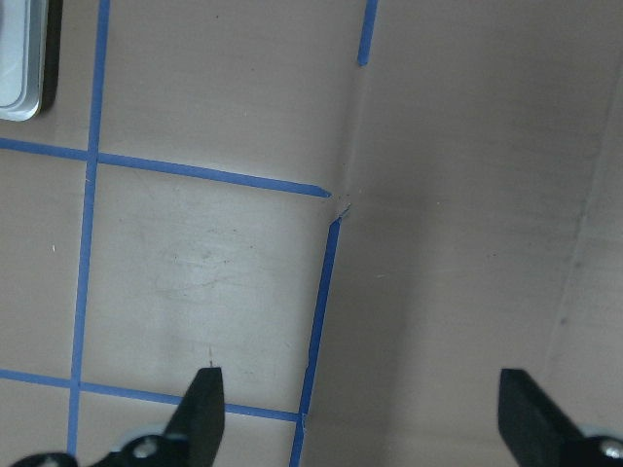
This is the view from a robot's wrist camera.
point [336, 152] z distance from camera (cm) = 43.0
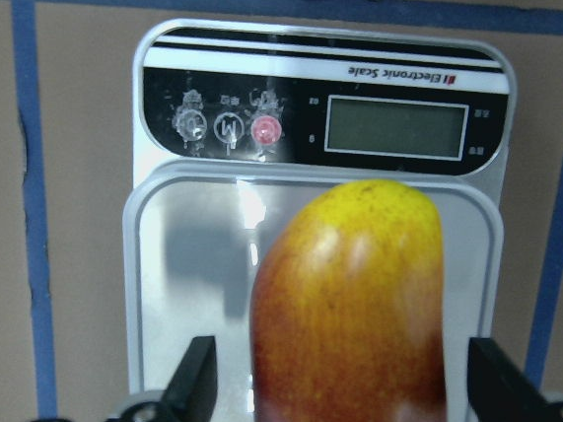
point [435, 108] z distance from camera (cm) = 18.1
